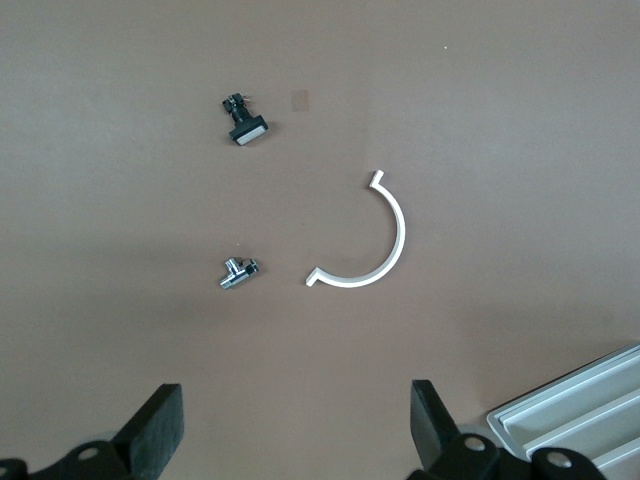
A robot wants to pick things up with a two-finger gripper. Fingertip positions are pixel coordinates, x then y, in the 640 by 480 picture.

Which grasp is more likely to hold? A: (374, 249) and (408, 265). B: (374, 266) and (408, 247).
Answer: A

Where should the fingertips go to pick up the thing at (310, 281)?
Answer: [[381, 253], [399, 265]]

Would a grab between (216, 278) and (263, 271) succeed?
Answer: Yes

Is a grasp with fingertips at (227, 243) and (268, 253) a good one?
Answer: No

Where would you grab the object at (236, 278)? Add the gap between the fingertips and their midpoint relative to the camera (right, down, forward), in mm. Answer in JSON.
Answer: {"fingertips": [[212, 279], [267, 266]], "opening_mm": 84, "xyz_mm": [-123, 43, 573]}

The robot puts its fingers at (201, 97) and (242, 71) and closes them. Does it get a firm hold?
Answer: No

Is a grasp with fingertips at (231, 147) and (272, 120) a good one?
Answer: Yes

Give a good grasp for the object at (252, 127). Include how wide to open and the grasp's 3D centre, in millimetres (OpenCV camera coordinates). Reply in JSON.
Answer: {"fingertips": [[226, 137], [266, 112]], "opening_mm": 67, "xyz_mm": [-107, -166, 539]}

